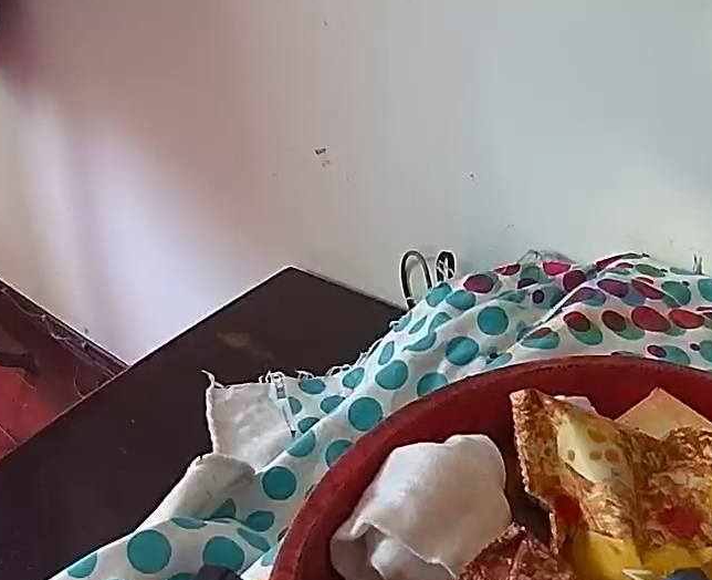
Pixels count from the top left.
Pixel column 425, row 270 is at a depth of 0.663 metres.
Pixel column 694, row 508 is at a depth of 0.218 metres.
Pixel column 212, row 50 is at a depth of 0.732 metres.
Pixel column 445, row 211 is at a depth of 0.629 metres.
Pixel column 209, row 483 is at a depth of 0.397 metres.
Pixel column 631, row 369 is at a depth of 0.325 metres.
